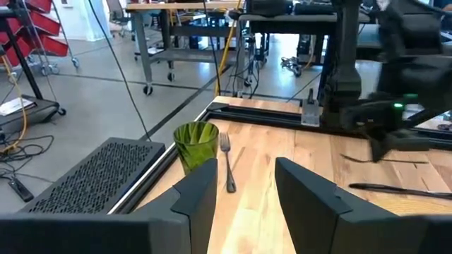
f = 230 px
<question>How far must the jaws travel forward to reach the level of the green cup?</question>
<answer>about 14.2 inches</answer>
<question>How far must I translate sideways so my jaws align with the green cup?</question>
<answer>left 3.2 inches</answer>
